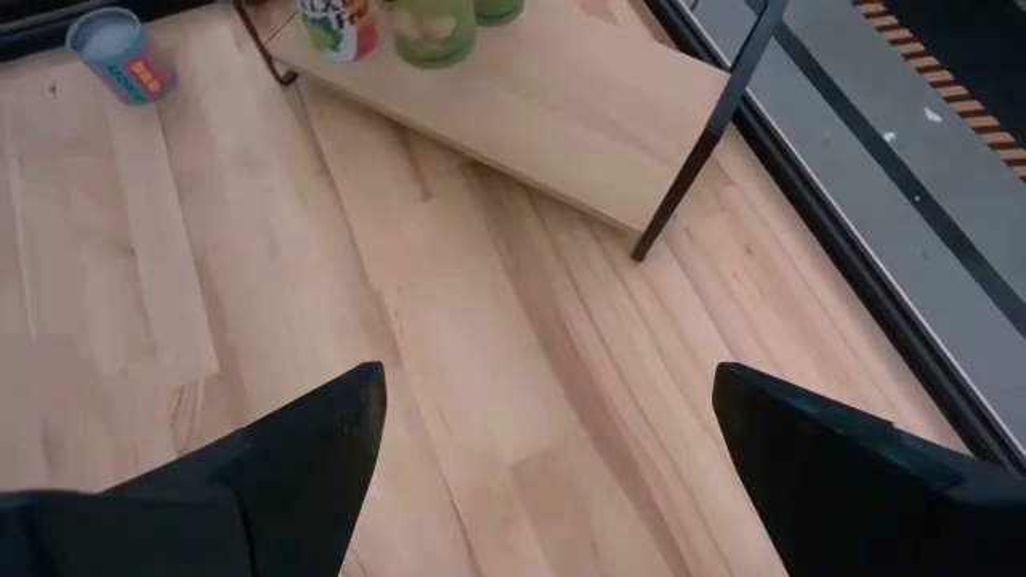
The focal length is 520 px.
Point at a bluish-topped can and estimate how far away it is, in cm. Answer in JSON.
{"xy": [108, 42], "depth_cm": 48.4}
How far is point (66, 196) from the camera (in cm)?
48.4
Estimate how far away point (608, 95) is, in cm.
47.9
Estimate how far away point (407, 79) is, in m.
0.480
